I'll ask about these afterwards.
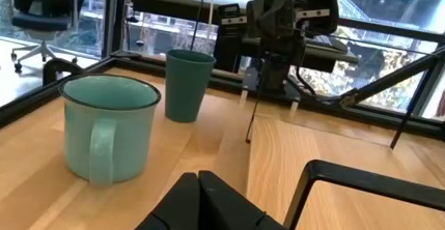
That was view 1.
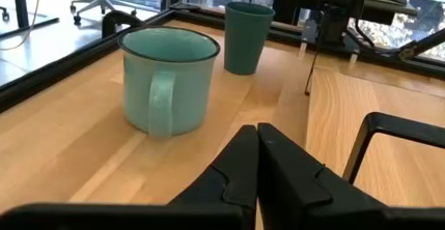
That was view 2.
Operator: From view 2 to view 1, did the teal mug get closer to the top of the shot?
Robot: no
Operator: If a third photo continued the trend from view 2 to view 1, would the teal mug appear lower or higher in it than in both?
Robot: lower
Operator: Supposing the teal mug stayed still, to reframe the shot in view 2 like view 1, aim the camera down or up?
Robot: up
